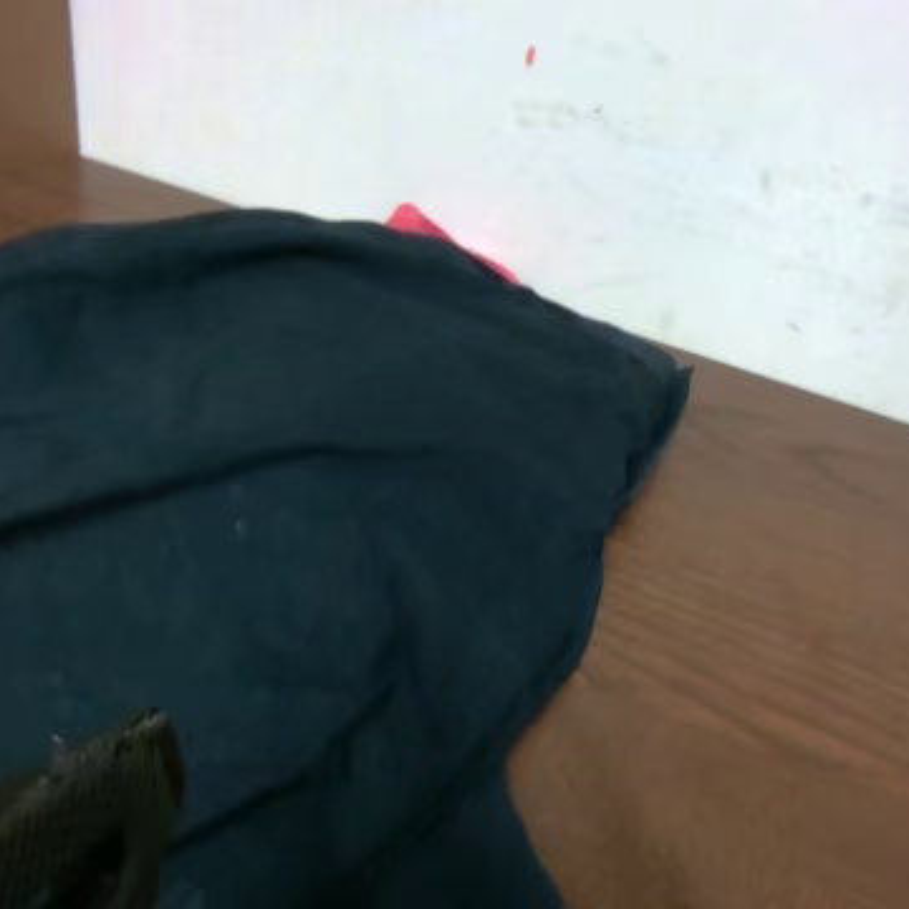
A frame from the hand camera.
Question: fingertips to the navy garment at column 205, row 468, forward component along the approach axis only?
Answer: 0.16 metres

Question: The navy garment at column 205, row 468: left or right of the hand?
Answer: left

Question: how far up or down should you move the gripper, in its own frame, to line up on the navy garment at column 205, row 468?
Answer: 0.04 metres down

